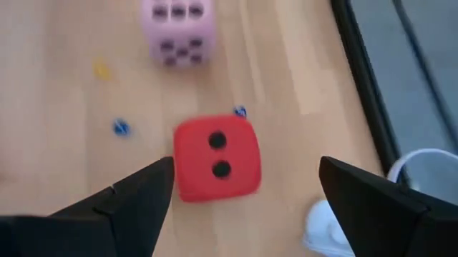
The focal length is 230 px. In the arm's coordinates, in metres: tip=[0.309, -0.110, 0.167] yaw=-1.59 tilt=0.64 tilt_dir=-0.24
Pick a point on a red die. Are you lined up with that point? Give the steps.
Red die: pixel (215, 142)
Going straight down, the gripper lands at: (220, 177)
Gap right in the picture: about -0.006 m
Gap up in the picture: about 0.032 m
Picture right, in the arm's axes = (cos(yaw), sin(yaw)) = (cos(-1.59), sin(-1.59)) = (-0.019, -1.000)
Picture up, in the arm's axes = (-sin(yaw), cos(yaw)) = (1.000, -0.019)
Move = gap right * picture right + gap up * picture up = -0.006 * (-0.019, -1.000) + 0.032 * (1.000, -0.019) = (0.032, 0.005) m
Target = tip + move = (0.309, -0.110) + (0.032, 0.005) = (0.341, -0.105) m
Length of the move = sqrt(0.032^2 + 0.005^2) = 0.032 m
Lined up (within 0.02 m)? 0.032 >= 0.02, so no
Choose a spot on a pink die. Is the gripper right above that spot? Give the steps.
Pink die: pixel (179, 20)
Going straight down, the gripper lands at: (220, 177)
Gap right in the picture: about -0.046 m
Gap up in the picture: about 0.162 m
Picture right, in the arm's axes = (cos(yaw), sin(yaw)) = (cos(-1.59), sin(-1.59)) = (-0.019, -1.000)
Picture up, in the arm's axes = (-sin(yaw), cos(yaw)) = (1.000, -0.019)
Move = gap right * picture right + gap up * picture up = -0.046 * (-0.019, -1.000) + 0.162 * (1.000, -0.019) = (0.163, 0.043) m
Target = tip + move = (0.309, -0.110) + (0.163, 0.043) = (0.472, -0.067) m
Length of the move = sqrt(0.163^2 + 0.043^2) = 0.169 m
Lined up (within 0.02 m)? 0.169 >= 0.02, so no
